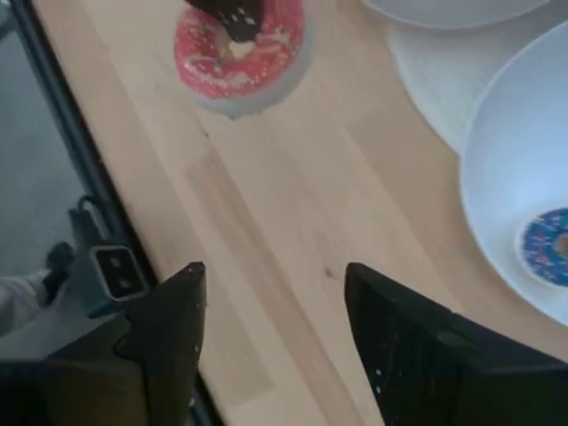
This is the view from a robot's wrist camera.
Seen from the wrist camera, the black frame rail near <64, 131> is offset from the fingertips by 18 cm left.
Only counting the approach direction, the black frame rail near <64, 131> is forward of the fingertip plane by 26 cm.
